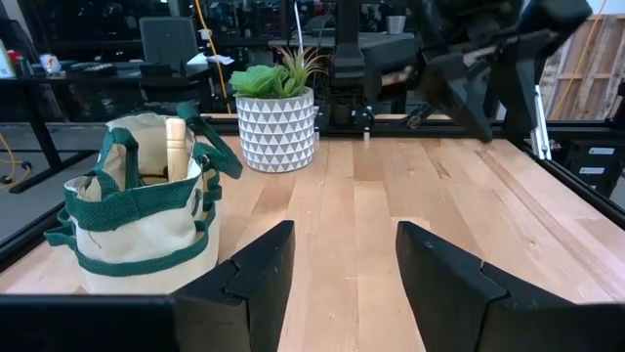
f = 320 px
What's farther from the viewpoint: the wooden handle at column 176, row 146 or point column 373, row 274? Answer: point column 373, row 274
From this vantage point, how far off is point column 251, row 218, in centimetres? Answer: approximately 42.8 centimetres
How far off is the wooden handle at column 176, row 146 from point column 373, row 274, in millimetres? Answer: approximately 232 millimetres
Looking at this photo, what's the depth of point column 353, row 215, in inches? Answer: approximately 17.0 inches
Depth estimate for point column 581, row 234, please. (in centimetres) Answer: approximately 39.0 centimetres
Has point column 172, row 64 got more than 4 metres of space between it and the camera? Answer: nope
